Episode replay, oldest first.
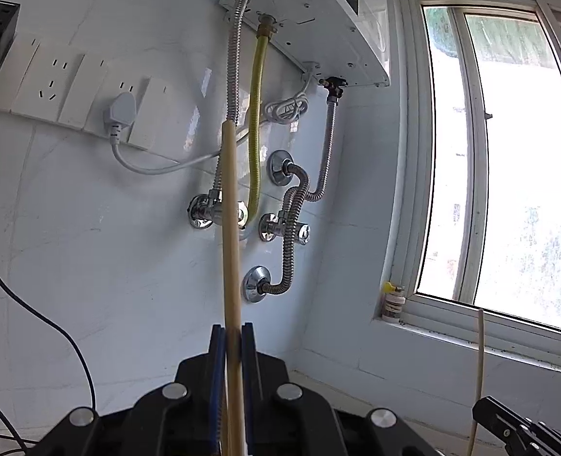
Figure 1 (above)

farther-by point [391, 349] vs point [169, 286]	18 centimetres
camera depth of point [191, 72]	35 centimetres
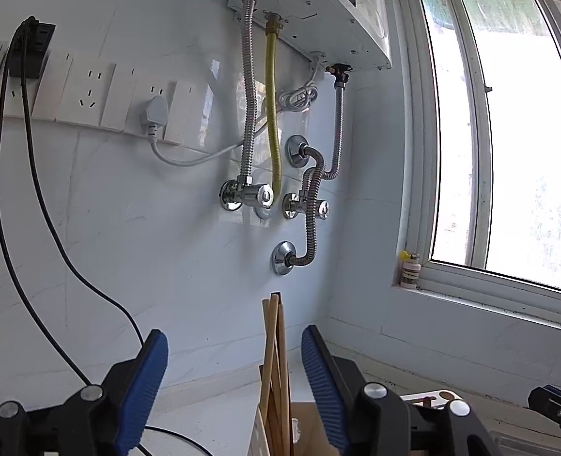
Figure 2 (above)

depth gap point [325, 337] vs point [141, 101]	41 centimetres
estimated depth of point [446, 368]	53 centimetres
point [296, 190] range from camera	57 centimetres
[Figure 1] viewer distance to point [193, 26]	34 centimetres
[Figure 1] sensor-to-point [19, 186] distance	21 centimetres
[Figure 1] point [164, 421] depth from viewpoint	6 centimetres
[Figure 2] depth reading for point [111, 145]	30 centimetres
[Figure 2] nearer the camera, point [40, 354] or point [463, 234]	point [40, 354]
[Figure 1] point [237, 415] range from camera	11 centimetres
